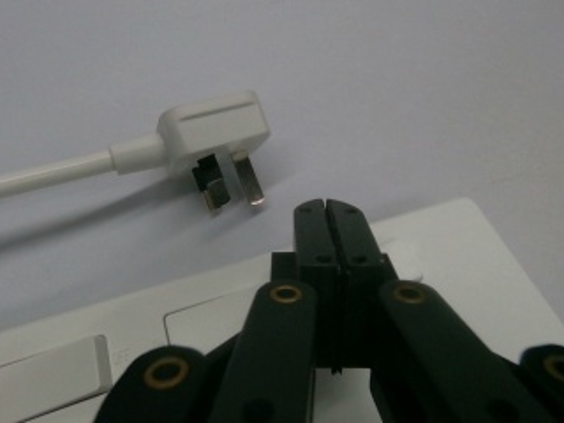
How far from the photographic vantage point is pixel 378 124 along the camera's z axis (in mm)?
181

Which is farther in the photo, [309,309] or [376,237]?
[376,237]

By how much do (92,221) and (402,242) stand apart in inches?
4.30

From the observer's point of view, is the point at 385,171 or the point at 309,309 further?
the point at 385,171

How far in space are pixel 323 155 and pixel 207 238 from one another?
0.063 m

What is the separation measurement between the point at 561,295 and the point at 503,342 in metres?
0.059

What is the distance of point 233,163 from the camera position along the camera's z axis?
14.3cm

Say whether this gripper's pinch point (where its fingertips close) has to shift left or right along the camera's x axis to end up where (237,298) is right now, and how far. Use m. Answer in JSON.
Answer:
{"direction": "left", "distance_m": 0.023}

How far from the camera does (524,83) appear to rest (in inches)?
8.26

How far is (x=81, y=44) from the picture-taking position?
19.1 cm

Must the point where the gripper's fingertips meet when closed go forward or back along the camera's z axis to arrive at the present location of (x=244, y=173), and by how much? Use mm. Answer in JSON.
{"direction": "forward", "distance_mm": 30}

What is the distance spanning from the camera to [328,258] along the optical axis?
8.2 cm

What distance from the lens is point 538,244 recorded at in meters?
0.154

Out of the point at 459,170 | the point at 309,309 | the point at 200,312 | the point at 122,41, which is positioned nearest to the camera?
the point at 309,309

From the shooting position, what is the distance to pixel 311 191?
0.515ft

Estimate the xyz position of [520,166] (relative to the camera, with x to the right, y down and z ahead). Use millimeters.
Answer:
(112, -21, 176)

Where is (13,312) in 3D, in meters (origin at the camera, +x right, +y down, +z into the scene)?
(-0.085, 0.032, 0.121)

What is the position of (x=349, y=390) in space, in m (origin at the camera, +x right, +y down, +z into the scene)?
(0.014, 0.037, 0.079)

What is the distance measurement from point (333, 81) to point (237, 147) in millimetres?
86

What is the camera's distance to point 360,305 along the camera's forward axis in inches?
3.05

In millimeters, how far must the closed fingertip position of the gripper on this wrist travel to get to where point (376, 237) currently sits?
19

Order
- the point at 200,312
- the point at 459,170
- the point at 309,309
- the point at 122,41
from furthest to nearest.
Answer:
1. the point at 122,41
2. the point at 459,170
3. the point at 200,312
4. the point at 309,309

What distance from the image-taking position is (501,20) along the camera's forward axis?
24.3 cm

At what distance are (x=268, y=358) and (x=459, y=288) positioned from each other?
78 mm

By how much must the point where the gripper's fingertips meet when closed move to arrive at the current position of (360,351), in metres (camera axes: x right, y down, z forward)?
(0.005, 0.021, -0.035)

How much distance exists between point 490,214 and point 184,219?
0.413ft
